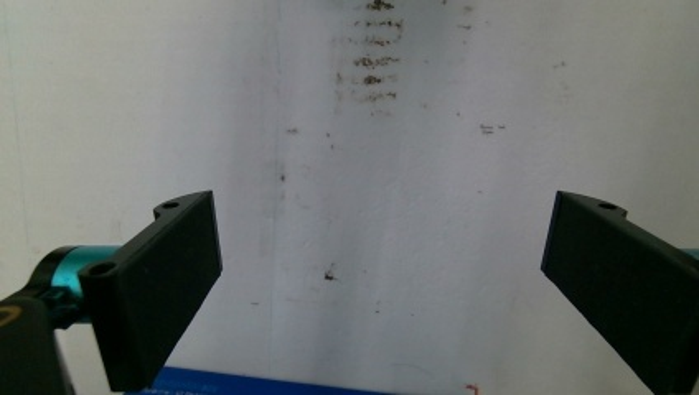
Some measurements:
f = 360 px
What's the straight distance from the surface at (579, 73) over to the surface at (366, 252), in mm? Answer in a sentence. The estimated distance from the surface at (366, 252) to the surface at (579, 73) is 179 mm.
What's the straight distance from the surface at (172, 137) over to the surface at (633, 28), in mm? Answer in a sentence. The estimated distance from the surface at (633, 28) to the surface at (172, 137) is 302 mm.
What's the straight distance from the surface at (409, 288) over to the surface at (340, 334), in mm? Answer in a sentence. The estimated distance from the surface at (340, 334) to the surface at (409, 288) is 61 mm.
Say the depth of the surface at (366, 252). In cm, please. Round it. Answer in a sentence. The camera sees the surface at (366, 252) at a depth of 25 cm.
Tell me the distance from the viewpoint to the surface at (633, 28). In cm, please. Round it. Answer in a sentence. The depth of the surface at (633, 28) is 22 cm.
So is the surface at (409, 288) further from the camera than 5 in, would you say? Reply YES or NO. YES
